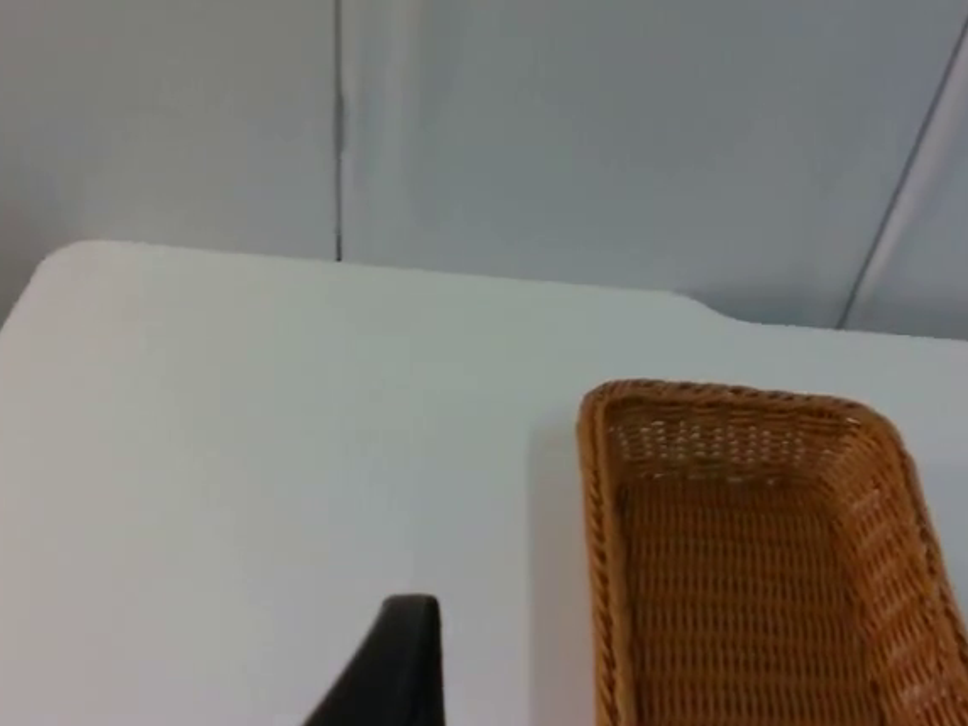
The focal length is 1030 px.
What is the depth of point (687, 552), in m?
0.59
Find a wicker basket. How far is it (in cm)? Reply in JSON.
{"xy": [753, 583], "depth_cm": 58.2}
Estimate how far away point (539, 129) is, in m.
0.70
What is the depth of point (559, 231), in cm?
76.2
